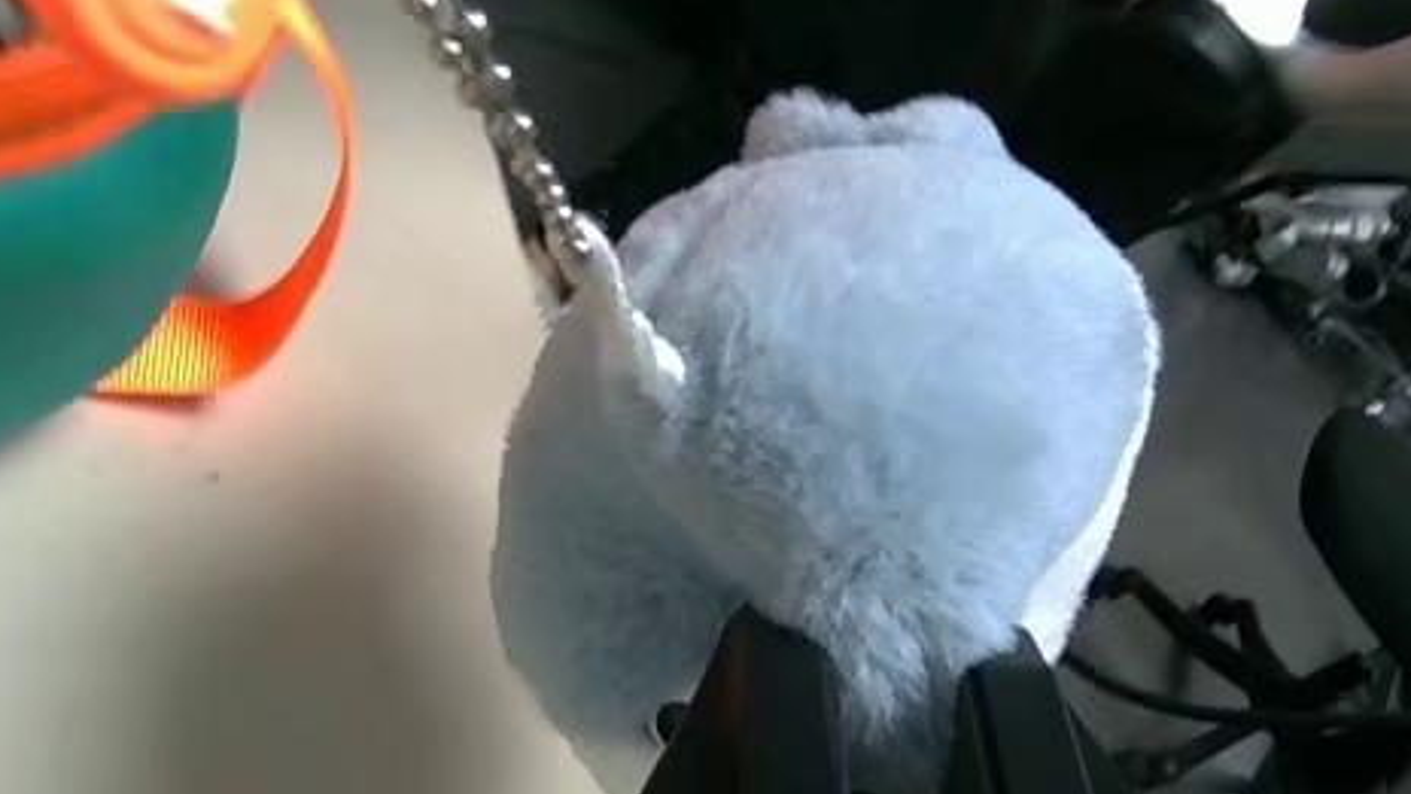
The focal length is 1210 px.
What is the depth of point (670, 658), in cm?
12.7
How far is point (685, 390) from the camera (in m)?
0.115
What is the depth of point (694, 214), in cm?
12.6
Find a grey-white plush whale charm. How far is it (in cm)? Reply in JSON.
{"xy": [859, 406], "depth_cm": 11.2}
